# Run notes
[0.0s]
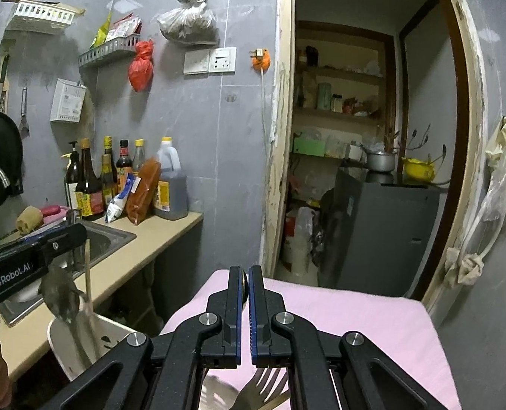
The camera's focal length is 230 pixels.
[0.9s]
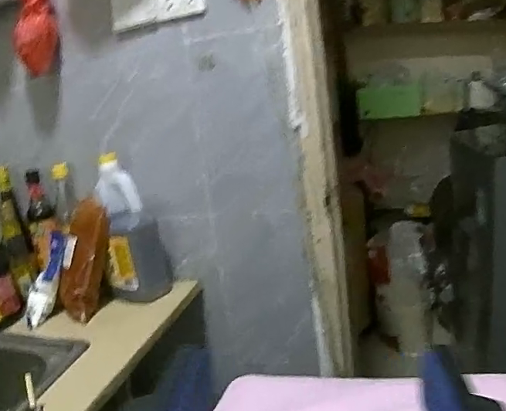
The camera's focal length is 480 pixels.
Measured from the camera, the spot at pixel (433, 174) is 75.1 in away.
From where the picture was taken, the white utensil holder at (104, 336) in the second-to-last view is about 6.2 in away.
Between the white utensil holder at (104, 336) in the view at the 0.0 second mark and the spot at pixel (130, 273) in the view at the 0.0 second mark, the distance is 11.1 in.
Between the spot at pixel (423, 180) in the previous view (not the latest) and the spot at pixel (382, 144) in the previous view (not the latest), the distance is 28.8 in.
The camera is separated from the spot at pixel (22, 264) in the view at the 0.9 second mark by 33.3 in.
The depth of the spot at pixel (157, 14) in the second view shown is 29.5 in.
